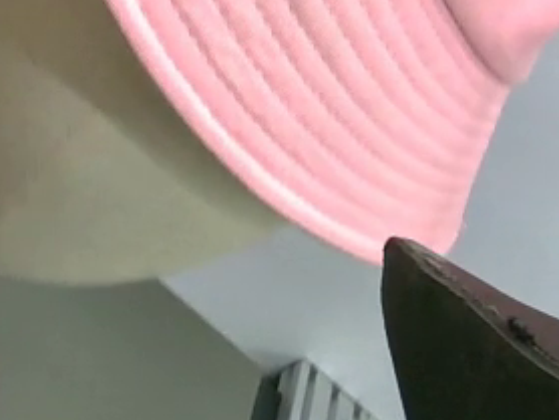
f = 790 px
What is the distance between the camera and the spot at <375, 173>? Approximately 20.8 centimetres
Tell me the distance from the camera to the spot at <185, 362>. Approximately 65.3 centimetres
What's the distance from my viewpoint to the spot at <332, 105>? Approximately 19.2 centimetres
